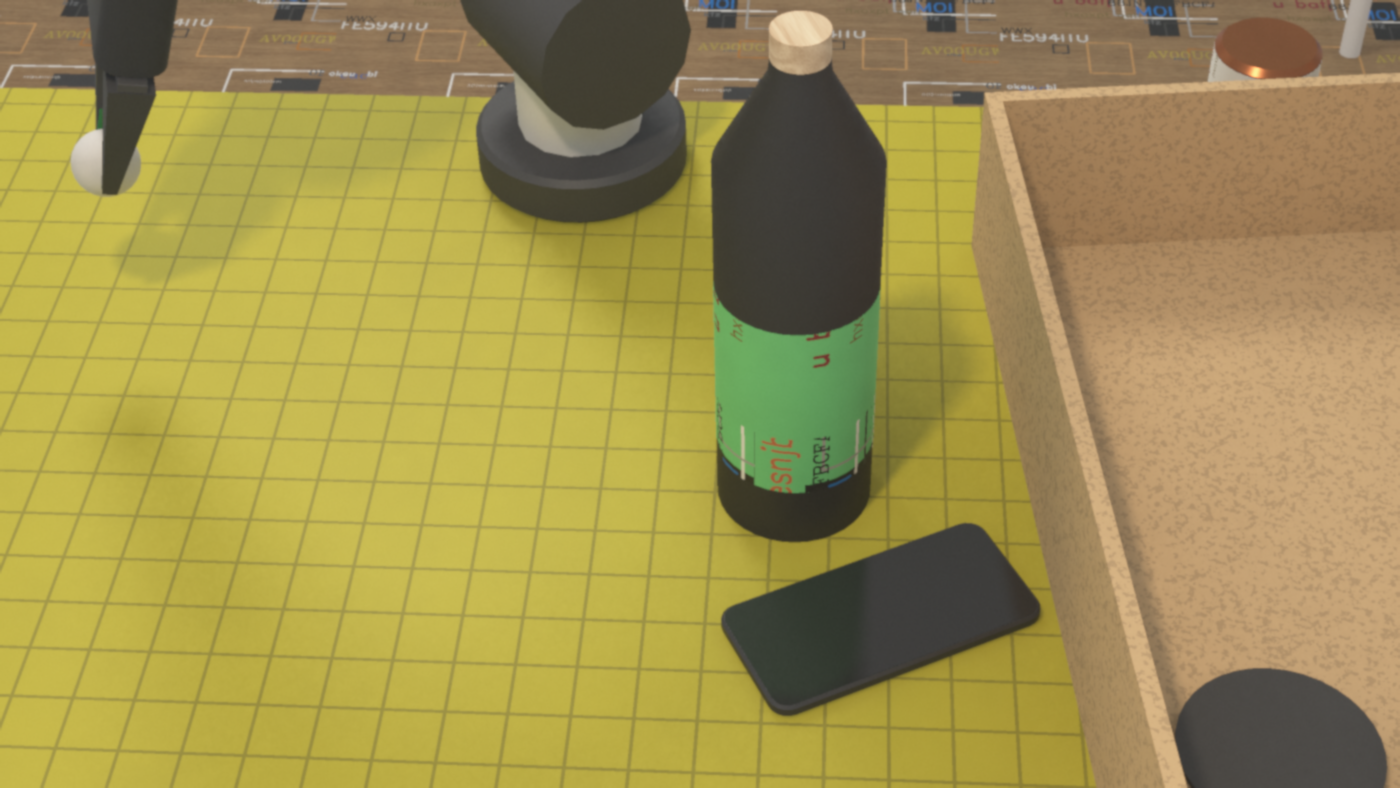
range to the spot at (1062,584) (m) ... 1.13
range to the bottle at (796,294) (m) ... 1.07
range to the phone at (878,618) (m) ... 1.14
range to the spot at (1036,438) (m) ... 1.18
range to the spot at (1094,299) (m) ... 1.33
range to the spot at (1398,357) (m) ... 1.29
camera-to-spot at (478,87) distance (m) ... 2.99
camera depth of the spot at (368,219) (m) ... 1.41
